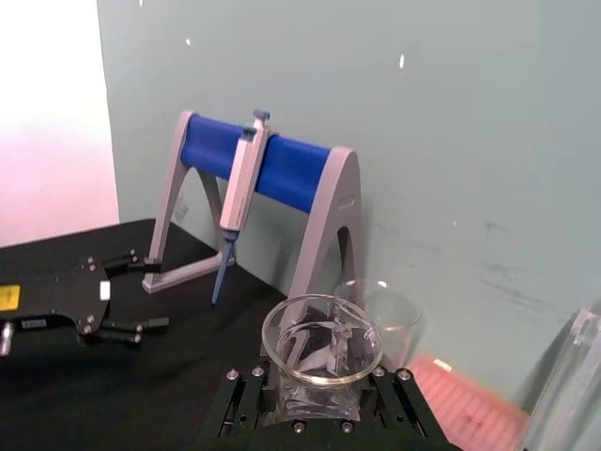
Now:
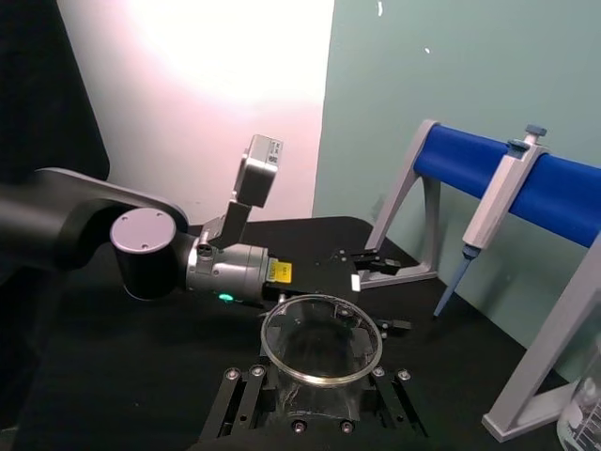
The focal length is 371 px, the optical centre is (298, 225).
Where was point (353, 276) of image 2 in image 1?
[103, 284]
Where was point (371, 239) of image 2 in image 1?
[154, 239]
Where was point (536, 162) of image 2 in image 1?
[267, 143]
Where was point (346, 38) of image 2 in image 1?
[115, 28]
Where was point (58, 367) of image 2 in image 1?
out of view
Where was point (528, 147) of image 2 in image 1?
[255, 131]
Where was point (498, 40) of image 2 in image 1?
[241, 33]
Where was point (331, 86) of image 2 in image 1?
[111, 82]
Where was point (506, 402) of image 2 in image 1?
hidden
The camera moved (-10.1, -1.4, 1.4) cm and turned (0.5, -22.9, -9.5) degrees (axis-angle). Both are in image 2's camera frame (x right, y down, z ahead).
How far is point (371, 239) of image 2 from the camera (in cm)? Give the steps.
Match in image 1: (154, 239)
Lens distortion: small
With the camera's turn undone = (154, 239) rotated by (-0.5, 22.9, 9.5) degrees = (308, 231)
Disparity in x = 308 − 371 = -63 px
Pixels from centre = 308 − 298 = 10 px
Depth = (focal length × move right − pixels from centre × move ahead) ÷ disparity = (371 × (-10.1) − 10 × 1.4) ÷ (-63) = (-3747.1 − 14) ÷ (-63) = -3761.1 ÷ (-63) = 59.7 cm
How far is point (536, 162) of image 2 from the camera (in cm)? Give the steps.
Match in image 1: (267, 143)
Lens distortion: small
With the camera's turn undone = (267, 143) rotated by (-0.5, 22.9, 9.5) degrees = (434, 151)
Disparity in x = 434 − 536 = -102 px
Pixels from centre = 434 − 298 = 136 px
Depth = (focal length × move right − pixels from centre × move ahead) ÷ disparity = (371 × (-10.1) − 136 × 1.4) ÷ (-102) = (-3747.1 − 190.4) ÷ (-102) = -3937.5 ÷ (-102) = 38.6 cm
